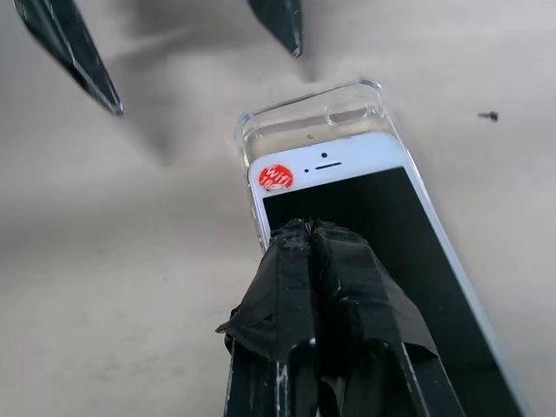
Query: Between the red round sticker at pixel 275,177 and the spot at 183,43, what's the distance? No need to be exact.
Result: 83 mm
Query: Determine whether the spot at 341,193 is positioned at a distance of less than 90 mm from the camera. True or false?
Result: False
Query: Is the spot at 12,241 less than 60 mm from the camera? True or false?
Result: False
